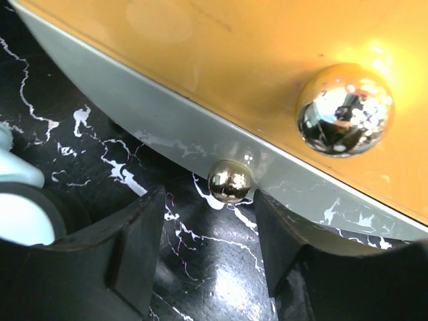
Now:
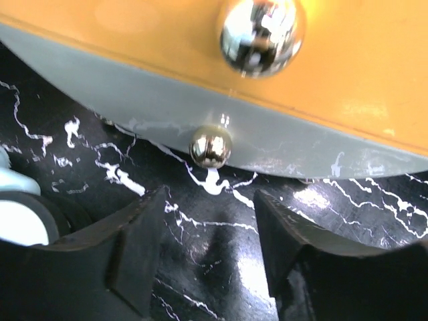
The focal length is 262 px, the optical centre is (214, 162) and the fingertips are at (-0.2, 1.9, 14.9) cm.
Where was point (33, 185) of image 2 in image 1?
[38, 177]
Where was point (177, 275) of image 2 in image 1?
[169, 286]
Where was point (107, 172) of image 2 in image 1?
[112, 170]
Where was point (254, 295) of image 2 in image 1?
[240, 315]
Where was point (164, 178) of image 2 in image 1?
[169, 185]
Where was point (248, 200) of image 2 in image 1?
[247, 220]
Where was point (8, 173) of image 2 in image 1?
[11, 160]
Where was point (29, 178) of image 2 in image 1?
[33, 168]
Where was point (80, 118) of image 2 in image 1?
[91, 108]
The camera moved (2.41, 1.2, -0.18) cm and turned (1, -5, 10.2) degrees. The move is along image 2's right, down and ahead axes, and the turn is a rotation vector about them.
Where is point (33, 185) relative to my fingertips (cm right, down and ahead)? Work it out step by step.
Same point in image 1: (38, 177)
Lens distortion: small
Corrected for the turn = (38, 177) rotated by (-1, 5, -10.2) degrees = (74, 208)
Parallax in x = 74 − 33 = 41 px
Pixels from centre = 74 − 214 = -140 px
Depth = (focal length × move right − pixels from centre × move ahead) / parallax = (262 × 2.41 − (-140) × (-0.18)) / 41 = (631.42 − 25.2) / 41 = 606.22 / 41 = 14.8 cm
Right of the camera ≈ -10.4 cm
Down from the camera ≈ 1.3 cm
From the fingertips = (right, down, depth) − fingertips = (-10.4, 1.3, 14.8) − (-0.2, 1.9, 14.9) = (-10.2, -0.6, -0.1) cm
Would closing now pinch that exact spot? no
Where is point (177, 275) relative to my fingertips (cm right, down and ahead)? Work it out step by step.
Same point in image 1: (169, 286)
Lens distortion: small
Corrected for the turn = (169, 286) rotated by (-1, 5, -10.2) degrees = (215, 295)
Parallax in x = 215 − 177 = 38 px
Pixels from centre = 215 − 214 = 1 px
Depth = (focal length × move right − pixels from centre × move ahead) / parallax = (262 × 2.41 − 1 × (-0.18)) / 38 = (631.42 − (-0.18)) / 38 = 631.6 / 38 = 16.6 cm
Right of the camera = (x − centre x) × depth / focal length = (177 − 214) × 16.6 / 262 = -2.3 cm
Down from the camera = (y − centre y) × depth / focal length = (275 − 162) × 16.6 / 262 = 7.2 cm
From the fingertips = (right, down, depth) − fingertips = (-2.3, 7.2, 16.6) − (-0.2, 1.9, 14.9) = (-2.1, 5.3, 1.7) cm
Would closing now pinch that exact spot? no
